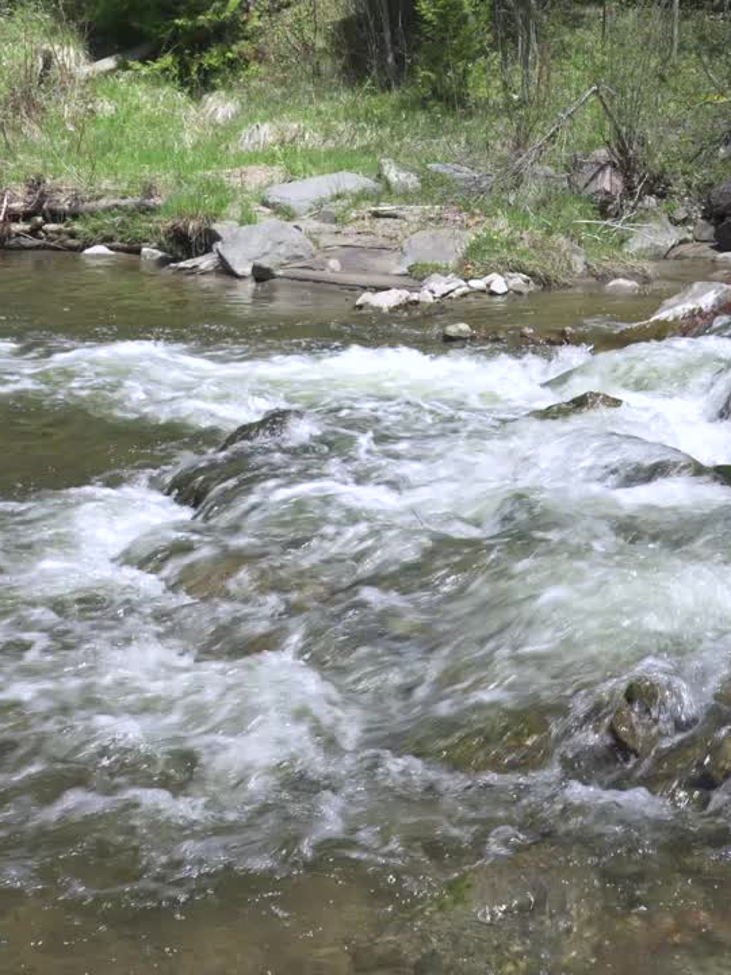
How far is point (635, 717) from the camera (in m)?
4.23
